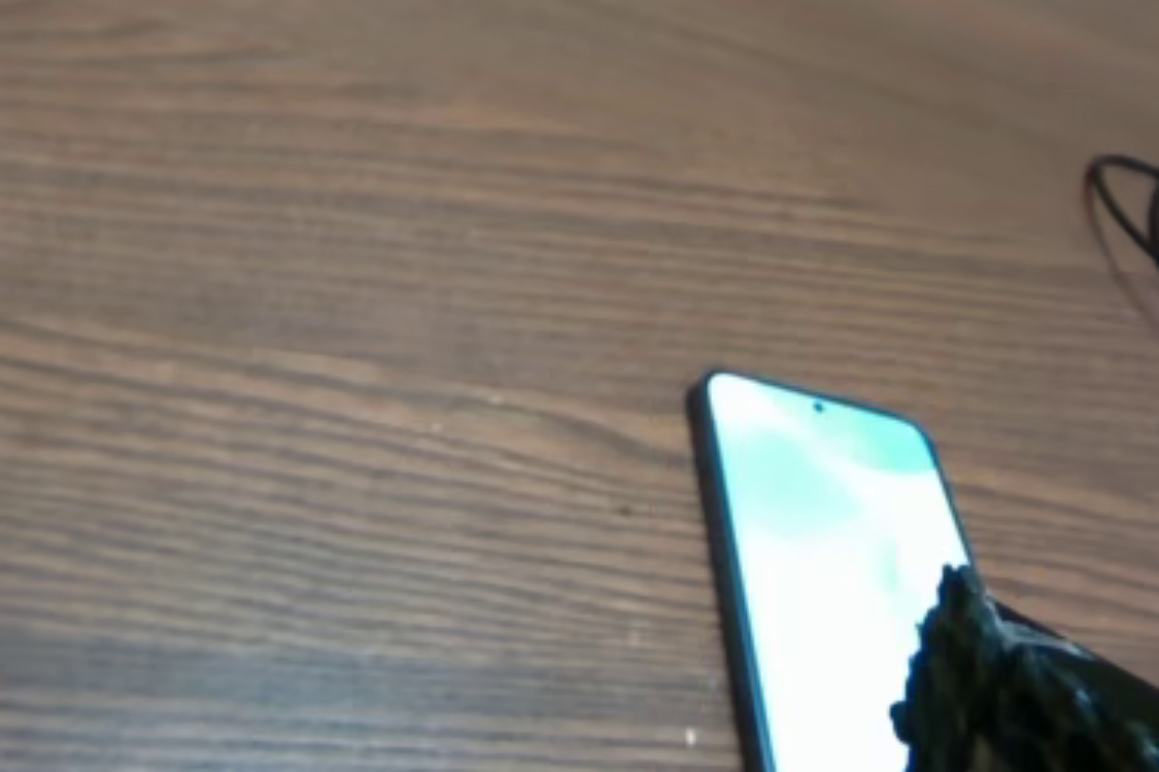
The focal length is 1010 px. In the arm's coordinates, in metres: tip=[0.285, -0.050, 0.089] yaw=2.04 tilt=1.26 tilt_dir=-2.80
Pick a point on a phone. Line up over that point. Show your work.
Phone: at (832, 517)
Spot straight below the gripper: below the picture
Offset right in the picture: about 0.139 m
Offset up in the picture: about 0.095 m
Picture right, in the arm's axes = (cos(yaw), sin(yaw)) = (cos(2.04), sin(2.04)) = (-0.452, 0.892)
Picture up, in the arm's axes = (-sin(yaw), cos(yaw)) = (-0.892, -0.452)
Move = offset right * picture right + offset up * picture up = 0.139 * (-0.452, 0.892) + 0.095 * (-0.892, -0.452) = (-0.148, 0.081) m
Goal = tip + move = (0.285, -0.050) + (-0.148, 0.081) = (0.137, 0.031) m
Distance to move = sqrt((-0.148)^2 + 0.081^2) = 0.169 m
Lined up to begin with (within 0.02 m)? 0.169 >= 0.02, so no
